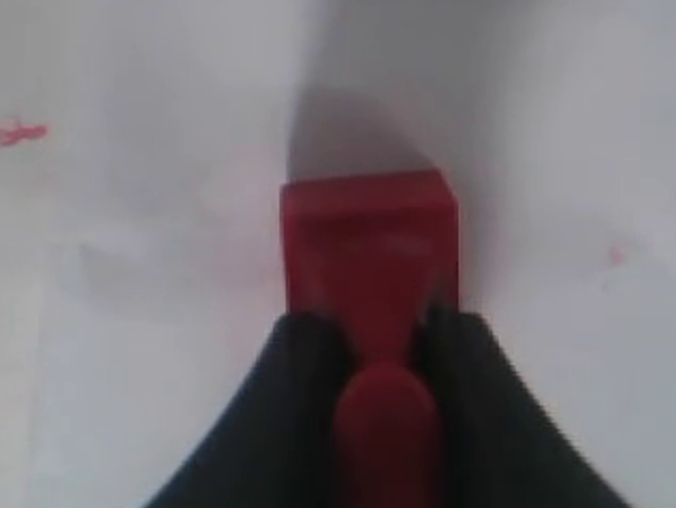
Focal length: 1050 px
Question: Depth estimate for the red stamp seen at x=367, y=248, please. No need to be exact. Don't use digits.
Answer: Twelve centimetres.

Question: Checking: how far is pixel x=487, y=133 from my camera right now? No need to be exact. Don't use digits.
Answer: Thirteen centimetres.

Question: So is the white paper seen at x=602, y=97 further from the camera than 28 centimetres, would you say? Write 1 for yes and 0 for no.
Answer: 0

Question: So how far away from us is pixel x=65, y=112 in this picture? No need to be exact. Don't use digits.
Answer: Thirteen centimetres.

Question: Find the distance between the red stamp seen at x=367, y=248 and pixel x=259, y=60. No need to be exact. Don't use digits.
Answer: Three centimetres.

